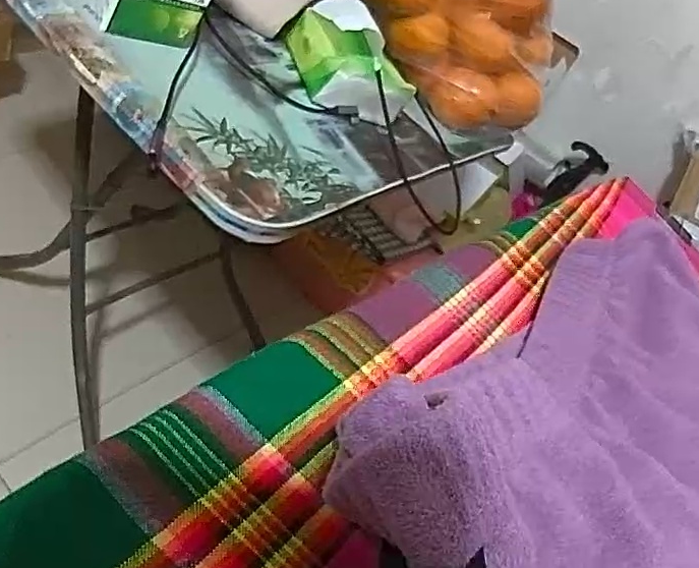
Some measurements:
Guess how far the surface at (x=654, y=13) is from the lens.
Relative to the camera, the surface at (x=654, y=13) sits at a depth of 46.6 inches.
Which one is more distant from the lens: the surface at (x=116, y=42) or the surface at (x=428, y=14)?
Of the surface at (x=116, y=42) and the surface at (x=428, y=14), the one farther from the camera is the surface at (x=428, y=14).
Estimate depth: the surface at (x=181, y=112).
Relative to the camera, the surface at (x=181, y=112) sits at a depth of 18.6 inches.
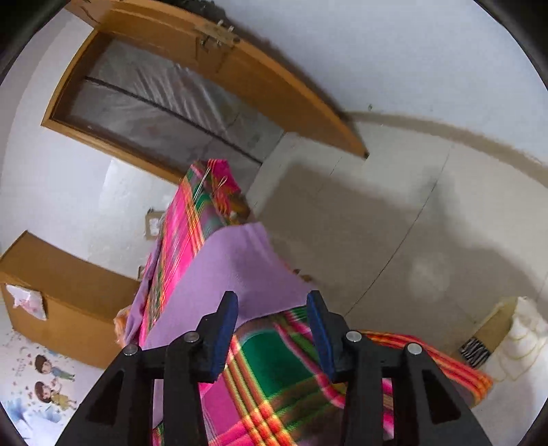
Guess how far the surface at (x=234, y=103) is from the lens.
Relative to the camera, the surface at (x=234, y=103) sits at a depth of 58.2 inches.
Which one is more distant from the lens: the surface at (x=406, y=83) or the surface at (x=336, y=232)?
Of the surface at (x=406, y=83) and the surface at (x=336, y=232), the one farther from the camera is the surface at (x=336, y=232).
Estimate depth: the surface at (x=120, y=326).
Relative to the camera, the surface at (x=120, y=326) sits at a depth of 36.9 inches.
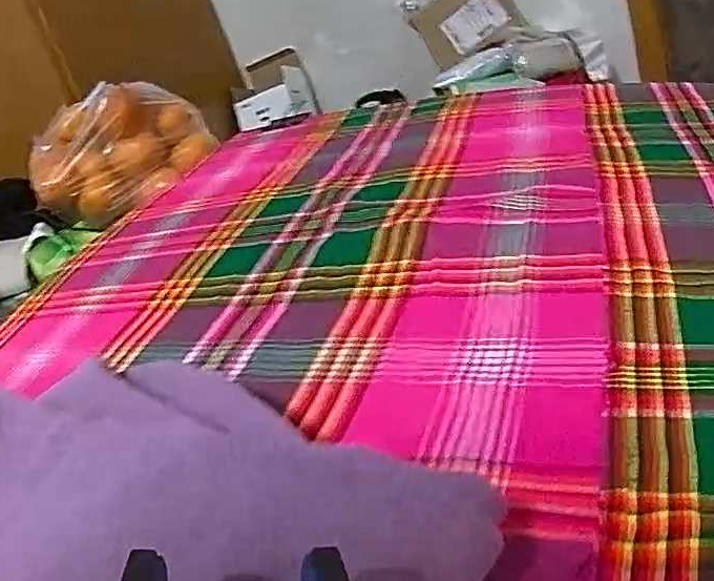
Guess how far the surface at (x=435, y=20) is from the lens.
Relative to the camera, the surface at (x=435, y=20) sits at a depth of 48.1 inches.
Which one is more distant from the lens: the surface at (x=101, y=352) or the surface at (x=483, y=390)?
Of the surface at (x=101, y=352) and the surface at (x=483, y=390), the one farther from the camera is the surface at (x=101, y=352).
Estimate depth: the surface at (x=419, y=65).
Relative to the camera, the surface at (x=419, y=65) sits at a depth of 55.7 inches.
